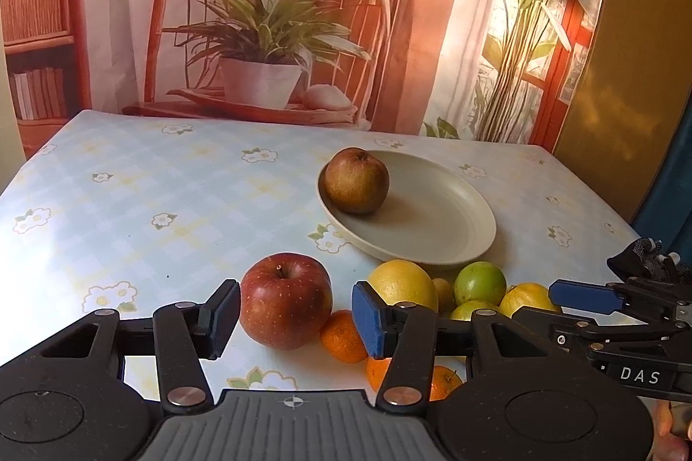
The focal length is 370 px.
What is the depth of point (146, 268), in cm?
28.3
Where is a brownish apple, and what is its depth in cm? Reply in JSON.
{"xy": [354, 176], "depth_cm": 34.0}
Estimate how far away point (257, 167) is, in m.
0.43
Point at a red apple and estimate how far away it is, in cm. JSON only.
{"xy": [286, 291], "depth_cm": 21.1}
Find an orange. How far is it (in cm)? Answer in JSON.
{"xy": [340, 337], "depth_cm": 21.8}
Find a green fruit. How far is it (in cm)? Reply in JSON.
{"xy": [482, 282], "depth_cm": 25.4}
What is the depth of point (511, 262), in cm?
33.4
